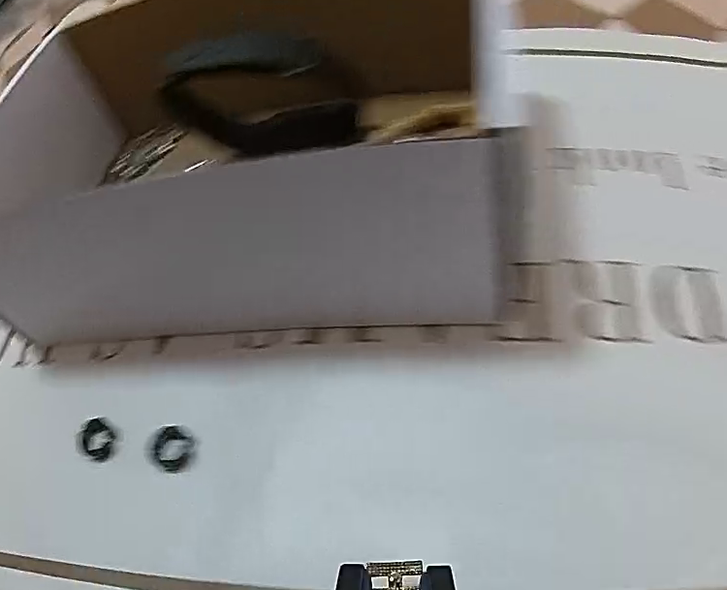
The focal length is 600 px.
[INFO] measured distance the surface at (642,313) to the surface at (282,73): 13.6 cm
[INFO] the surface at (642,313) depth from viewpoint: 16.3 cm
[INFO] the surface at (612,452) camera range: 14.1 cm
